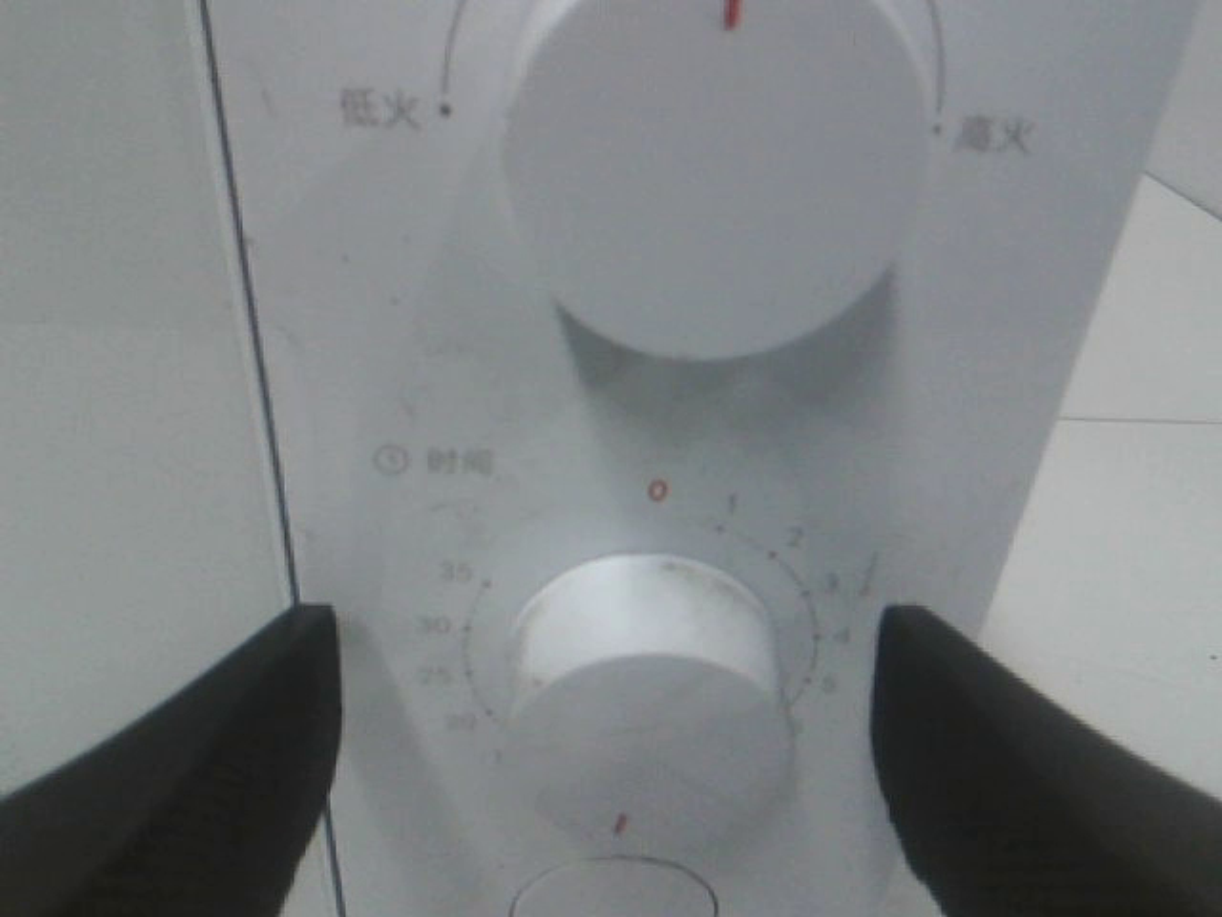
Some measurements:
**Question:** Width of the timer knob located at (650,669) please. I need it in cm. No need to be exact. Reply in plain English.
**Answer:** Width-wise, the timer knob located at (650,669) comes in at 3 centimetres.

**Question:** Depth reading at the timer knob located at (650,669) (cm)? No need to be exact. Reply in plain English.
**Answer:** The distance from the camera to the timer knob located at (650,669) comes out to 11 centimetres.

